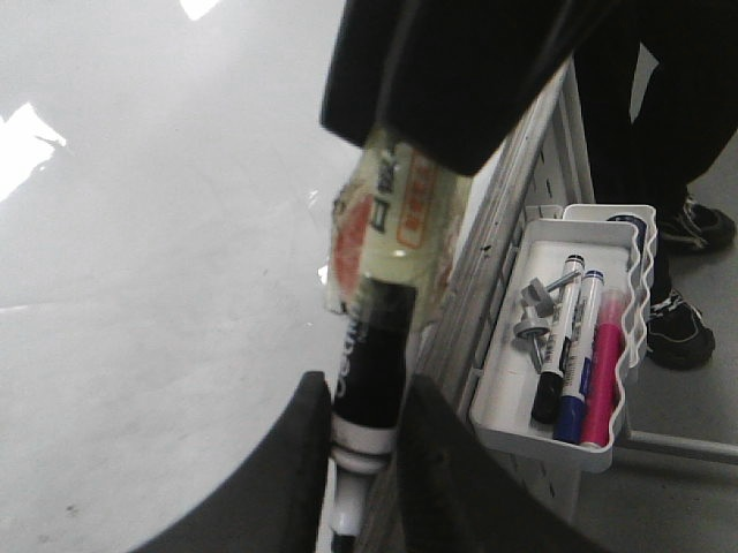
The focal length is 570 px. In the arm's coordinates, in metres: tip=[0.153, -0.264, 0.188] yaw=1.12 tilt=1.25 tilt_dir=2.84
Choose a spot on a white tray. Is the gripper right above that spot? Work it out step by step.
White tray: pixel (566, 347)
Spot straight below the gripper: (367, 414)
Offset right in the image ≈ 0.053 m
Offset up in the image ≈ 0.193 m
Image right, in the arm's axes = (cos(yaw), sin(yaw)) = (cos(1.12), sin(1.12)) = (0.436, 0.900)
Image up, in the arm's axes = (-sin(yaw), cos(yaw)) = (-0.900, 0.436)
Move = offset right * image right + offset up * image up = 0.053 * (0.436, 0.900) + 0.193 * (-0.900, 0.436) = (-0.151, 0.132) m
Target = tip + move = (0.153, -0.264) + (-0.151, 0.132) = (0.002, -0.132) m
Length of the move = sqrt((-0.151)^2 + 0.132^2) = 0.201 m
Lined up (within 0.02 m)? 0.201 >= 0.02, so no
